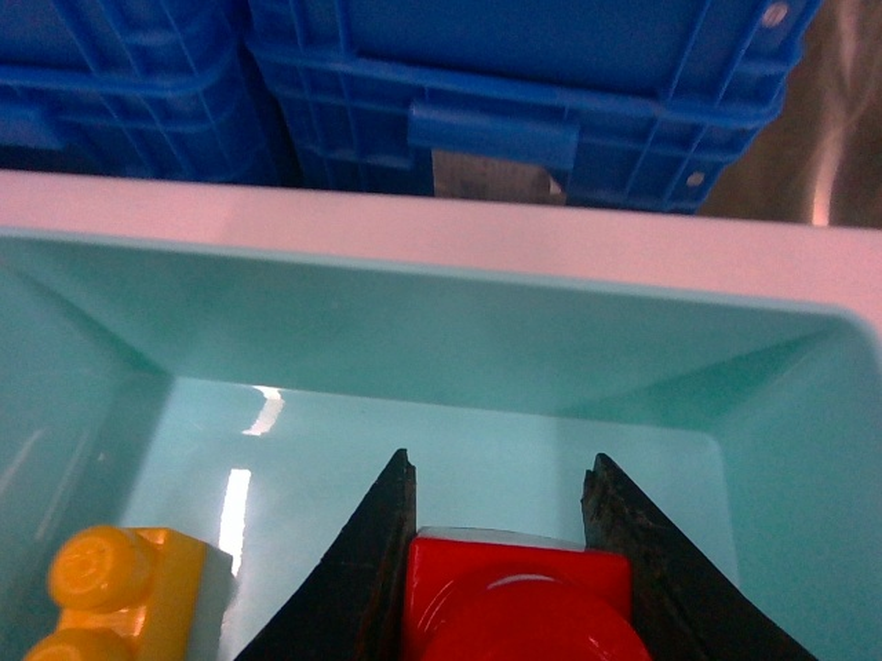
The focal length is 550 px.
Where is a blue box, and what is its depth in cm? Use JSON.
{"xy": [368, 120], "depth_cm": 35.7}
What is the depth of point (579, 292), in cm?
18.6
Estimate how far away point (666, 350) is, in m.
0.210
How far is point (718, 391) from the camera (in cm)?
23.1
